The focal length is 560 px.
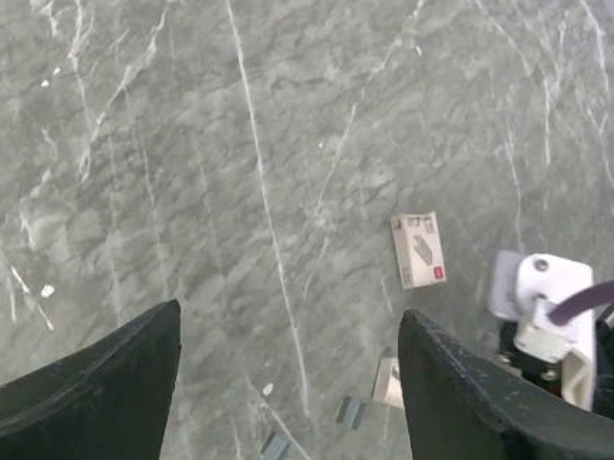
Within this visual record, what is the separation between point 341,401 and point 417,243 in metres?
0.122

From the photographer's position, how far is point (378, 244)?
40.2cm

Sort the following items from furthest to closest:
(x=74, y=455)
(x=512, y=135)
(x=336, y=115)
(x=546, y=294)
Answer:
(x=512, y=135) → (x=336, y=115) → (x=546, y=294) → (x=74, y=455)

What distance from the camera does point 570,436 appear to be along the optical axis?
6.5cm

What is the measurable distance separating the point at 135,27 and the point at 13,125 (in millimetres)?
99

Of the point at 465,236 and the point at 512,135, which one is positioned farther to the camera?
the point at 512,135

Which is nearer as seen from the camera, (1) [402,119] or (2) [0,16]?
(2) [0,16]

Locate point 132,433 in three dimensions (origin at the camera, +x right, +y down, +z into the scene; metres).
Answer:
(-0.035, 0.041, 0.110)

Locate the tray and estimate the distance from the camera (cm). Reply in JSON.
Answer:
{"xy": [387, 384], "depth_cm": 38.3}

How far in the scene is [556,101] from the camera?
0.513 metres

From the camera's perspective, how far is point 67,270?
312 millimetres

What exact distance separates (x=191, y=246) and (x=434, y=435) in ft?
0.857

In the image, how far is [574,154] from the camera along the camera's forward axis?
1.676ft

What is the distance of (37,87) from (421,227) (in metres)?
0.263

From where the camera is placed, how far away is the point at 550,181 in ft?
1.609

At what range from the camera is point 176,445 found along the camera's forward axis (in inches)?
12.53

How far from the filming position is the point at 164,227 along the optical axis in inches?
13.39

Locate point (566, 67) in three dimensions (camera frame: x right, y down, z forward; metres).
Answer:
(0.246, -0.154, 0.529)
